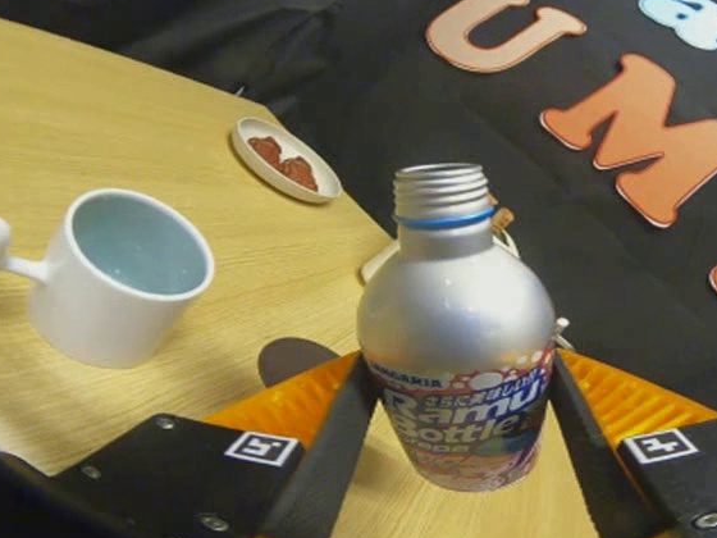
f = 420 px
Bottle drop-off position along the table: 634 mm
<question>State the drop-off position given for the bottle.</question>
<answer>634 mm</answer>
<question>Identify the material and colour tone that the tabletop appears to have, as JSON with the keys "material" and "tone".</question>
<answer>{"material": "wood", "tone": "light"}</answer>
<question>Which is nearest the camera out of the spot at pixel (459, 497) and the silver bottle @ (456, 336)? Answer in a sentence.</question>
<answer>Of the spot at pixel (459, 497) and the silver bottle @ (456, 336), the one in front from the camera's view is the silver bottle @ (456, 336).</answer>
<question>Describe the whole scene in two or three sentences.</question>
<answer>A gripper with orange and black fingers holds an open silver bottle with a colourful label above a light wooden table. A white mug with a bluish interior stands to the left, and a white dish with reddish-brown items sits farther back. Behind the table is a dark backdrop with large orange letters and part of a light blue one.</answer>
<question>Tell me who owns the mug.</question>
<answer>I can't tell from the photo who owns the mug.</answer>
